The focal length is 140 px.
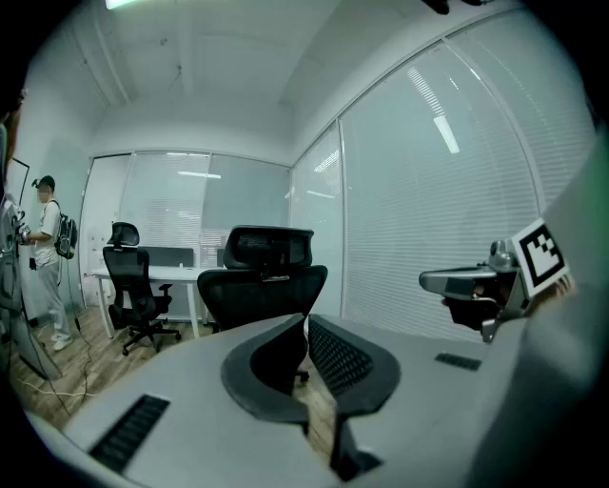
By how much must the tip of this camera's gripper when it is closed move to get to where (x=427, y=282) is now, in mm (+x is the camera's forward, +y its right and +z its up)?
(45, 157, 1)

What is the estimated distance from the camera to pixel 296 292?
554 mm

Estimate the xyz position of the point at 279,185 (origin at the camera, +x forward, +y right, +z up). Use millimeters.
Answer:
(2207, -417, 946)

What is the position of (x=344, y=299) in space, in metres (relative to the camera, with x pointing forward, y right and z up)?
(1.147, 0.337, -0.474)

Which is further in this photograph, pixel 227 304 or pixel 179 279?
pixel 179 279

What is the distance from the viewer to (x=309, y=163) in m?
1.767

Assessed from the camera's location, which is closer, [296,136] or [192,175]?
[192,175]

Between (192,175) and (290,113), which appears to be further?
(290,113)

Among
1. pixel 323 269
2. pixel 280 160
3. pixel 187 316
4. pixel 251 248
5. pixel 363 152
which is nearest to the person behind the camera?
pixel 251 248

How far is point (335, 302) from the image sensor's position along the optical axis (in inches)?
48.65

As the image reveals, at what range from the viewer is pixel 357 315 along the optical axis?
101.6 cm

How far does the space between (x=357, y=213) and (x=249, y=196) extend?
1.594 meters

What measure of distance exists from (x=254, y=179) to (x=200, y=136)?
3.695ft

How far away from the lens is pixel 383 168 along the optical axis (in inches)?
33.78

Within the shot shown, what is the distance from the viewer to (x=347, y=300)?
1120 millimetres

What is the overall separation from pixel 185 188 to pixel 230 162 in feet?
2.477

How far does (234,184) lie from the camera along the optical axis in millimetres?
1879

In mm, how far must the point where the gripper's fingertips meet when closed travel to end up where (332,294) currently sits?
1270

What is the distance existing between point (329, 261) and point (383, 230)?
61.3cm

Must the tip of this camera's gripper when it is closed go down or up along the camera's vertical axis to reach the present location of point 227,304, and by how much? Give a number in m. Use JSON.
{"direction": "down", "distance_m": 0.159}

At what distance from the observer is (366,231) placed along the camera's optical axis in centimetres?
99.1

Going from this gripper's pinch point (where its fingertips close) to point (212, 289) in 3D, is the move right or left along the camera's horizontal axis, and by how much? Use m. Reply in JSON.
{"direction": "left", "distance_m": 0.319}

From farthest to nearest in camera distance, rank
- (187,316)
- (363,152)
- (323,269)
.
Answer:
1. (187,316)
2. (363,152)
3. (323,269)

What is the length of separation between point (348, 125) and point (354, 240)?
111.1 centimetres

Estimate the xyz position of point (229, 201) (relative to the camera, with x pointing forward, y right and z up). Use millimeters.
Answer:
(1855, -1065, 598)

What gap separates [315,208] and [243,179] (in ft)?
4.008

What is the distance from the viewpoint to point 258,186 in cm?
204.8
